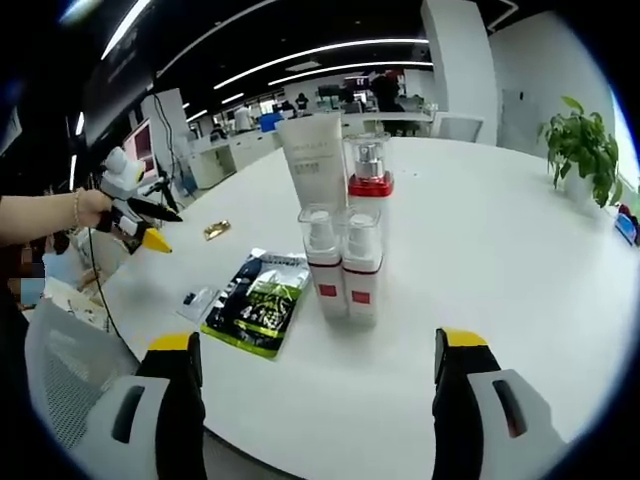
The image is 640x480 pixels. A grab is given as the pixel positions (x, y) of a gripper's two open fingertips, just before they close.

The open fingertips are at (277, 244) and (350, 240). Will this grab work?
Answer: No

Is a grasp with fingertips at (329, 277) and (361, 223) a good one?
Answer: Yes

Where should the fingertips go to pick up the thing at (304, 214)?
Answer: [[286, 265], [391, 230]]

